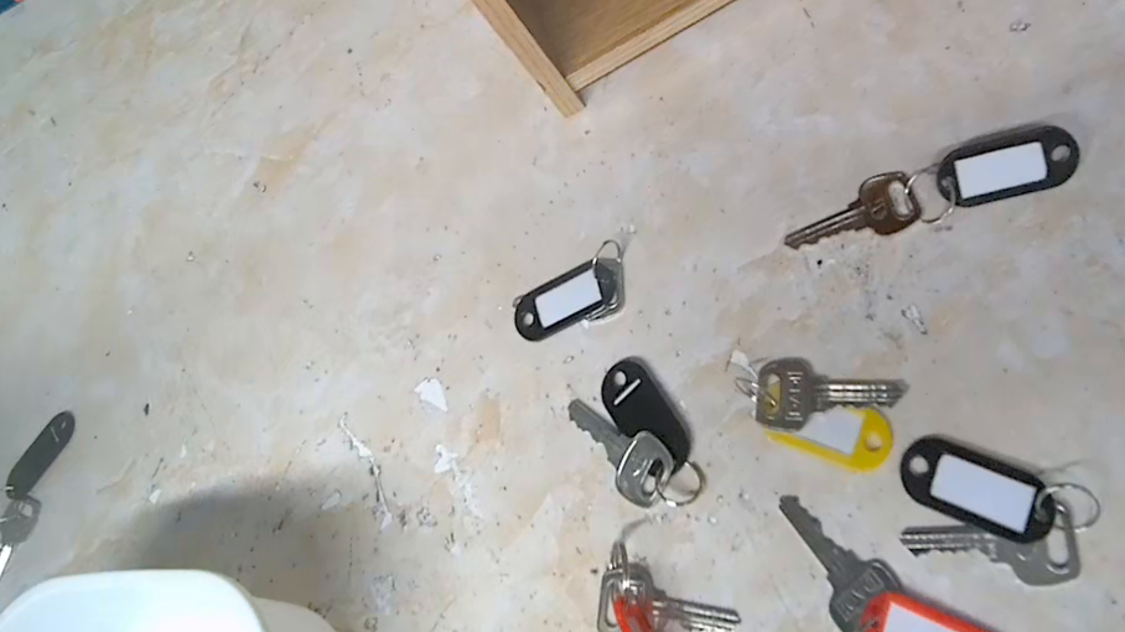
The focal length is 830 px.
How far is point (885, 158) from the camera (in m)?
0.34
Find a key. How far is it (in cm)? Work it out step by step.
Pixel: (890, 207)
Edge pixels: (784, 243), (912, 193)
Size in the image = √((912 − 784)² + (243 − 193)²) = 137 px
Physical size ≈ 5.2 cm
Depth = focal length × physical size ÷ size in the image = 830 × 5.2 ÷ 137 = 31.5 cm
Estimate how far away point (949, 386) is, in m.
0.29
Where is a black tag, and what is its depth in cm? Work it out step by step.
Pixel: (642, 409)
Edge pixels: (610, 367), (679, 464)
Size in the image = √((679 − 610)² + (464 − 367)²) = 119 px
Physical size ≈ 4.6 cm
Depth = focal length × physical size ÷ size in the image = 830 × 4.6 ÷ 119 = 32.1 cm
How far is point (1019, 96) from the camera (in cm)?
32.4
